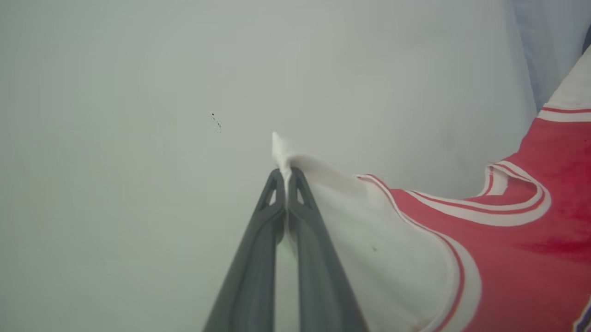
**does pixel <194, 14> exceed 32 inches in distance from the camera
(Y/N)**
N

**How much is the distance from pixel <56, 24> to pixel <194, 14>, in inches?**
10.2 inches

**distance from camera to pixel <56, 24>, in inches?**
15.7 inches

